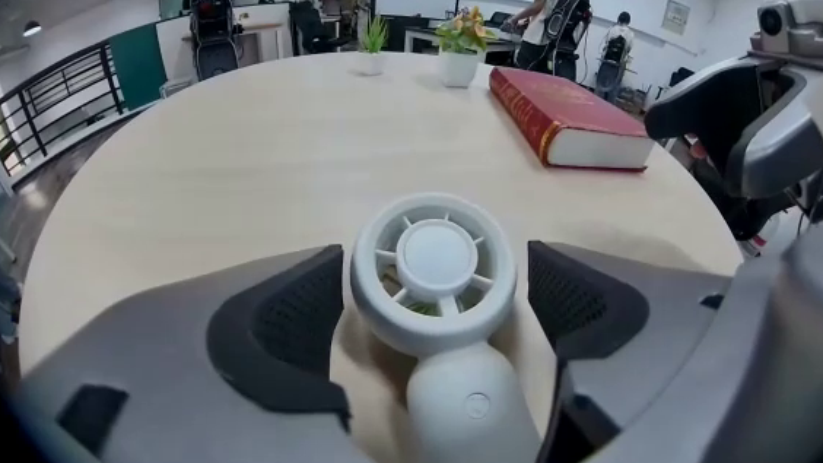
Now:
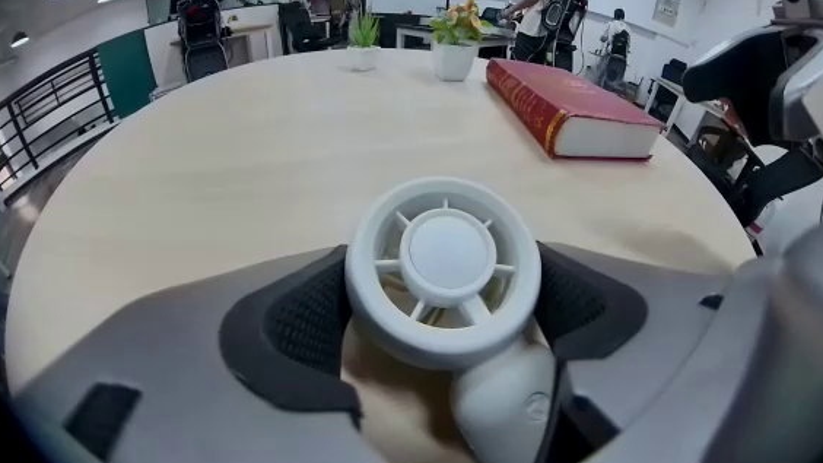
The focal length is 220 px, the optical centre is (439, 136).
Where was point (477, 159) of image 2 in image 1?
[473, 166]
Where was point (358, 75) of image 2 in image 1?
[364, 79]
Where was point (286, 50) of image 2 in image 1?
[296, 49]
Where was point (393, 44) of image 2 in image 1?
[401, 47]
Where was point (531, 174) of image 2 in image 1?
[523, 181]
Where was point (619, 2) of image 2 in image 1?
[628, 8]
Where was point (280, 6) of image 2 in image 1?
[291, 5]
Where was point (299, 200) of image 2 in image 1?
[309, 197]
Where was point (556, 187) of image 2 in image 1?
[546, 195]
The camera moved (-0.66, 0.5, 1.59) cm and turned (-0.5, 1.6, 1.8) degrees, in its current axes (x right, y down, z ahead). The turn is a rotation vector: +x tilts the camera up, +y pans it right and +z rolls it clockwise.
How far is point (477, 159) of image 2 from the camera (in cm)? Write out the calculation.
In image 1: (473, 166)
Lens distortion: small
Corrected for the turn = (473, 166) rotated by (0.5, -1.6, -1.8) degrees = (468, 163)
Parallax in x = 468 - 477 = -9 px, too small to triangulate
Depth by eye ≈ 19.9 cm
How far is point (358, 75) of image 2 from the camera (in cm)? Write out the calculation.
In image 1: (364, 79)
Lens distortion: small
Corrected for the turn = (364, 79) rotated by (0.5, -1.6, -1.8) degrees = (355, 79)
Parallax in y = 79 - 75 = 4 px, too small to triangulate
Depth by eye ≈ 40.8 cm
